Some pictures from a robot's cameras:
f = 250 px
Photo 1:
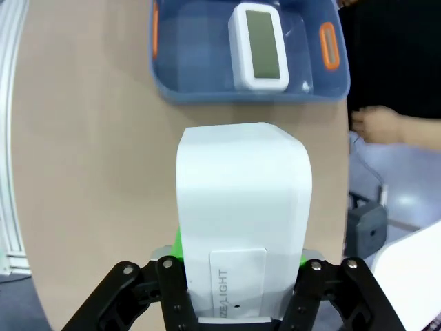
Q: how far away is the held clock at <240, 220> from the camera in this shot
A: 9.0 cm
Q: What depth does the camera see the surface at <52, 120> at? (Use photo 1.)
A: 31.1 cm
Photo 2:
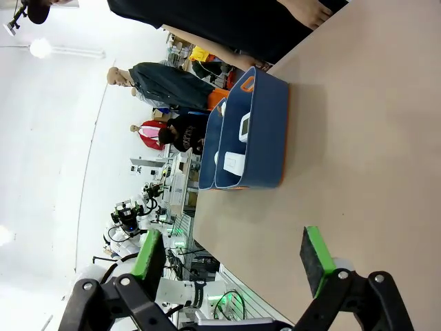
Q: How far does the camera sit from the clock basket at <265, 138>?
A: 52.1 cm
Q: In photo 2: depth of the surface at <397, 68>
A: 26.6 cm
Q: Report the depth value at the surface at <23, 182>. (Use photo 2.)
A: 423.8 cm
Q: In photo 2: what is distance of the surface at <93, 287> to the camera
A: 9.2 cm
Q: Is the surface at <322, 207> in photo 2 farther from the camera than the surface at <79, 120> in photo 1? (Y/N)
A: Y
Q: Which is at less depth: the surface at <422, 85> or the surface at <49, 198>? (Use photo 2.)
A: the surface at <422, 85>
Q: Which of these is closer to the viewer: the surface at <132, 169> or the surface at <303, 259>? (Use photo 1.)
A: the surface at <303, 259>
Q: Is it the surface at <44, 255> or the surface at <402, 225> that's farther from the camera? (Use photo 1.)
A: the surface at <402, 225>
